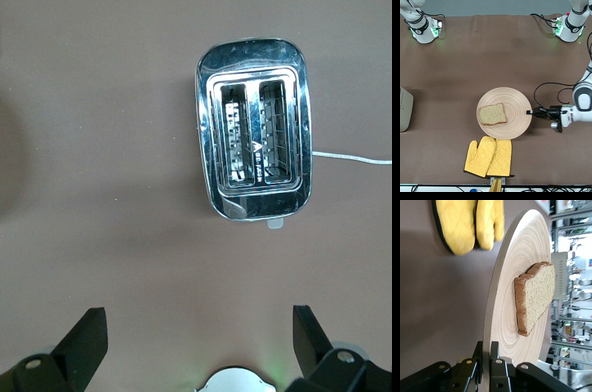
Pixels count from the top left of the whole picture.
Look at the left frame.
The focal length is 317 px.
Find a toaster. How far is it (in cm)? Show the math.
Position in the image: (253, 126)
Edge pixels: (250, 39), (258, 220)
Size in pixels = sqrt((258 - 250)^2 + (220 - 39)^2) = 181 px
Real size ≈ 24.6 cm
Depth = focal length * real size / size in pixels = 317 * 24.6 / 181 = 43.1 cm
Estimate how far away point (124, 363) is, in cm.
72.0
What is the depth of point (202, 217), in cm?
64.5
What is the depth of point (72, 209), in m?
0.642
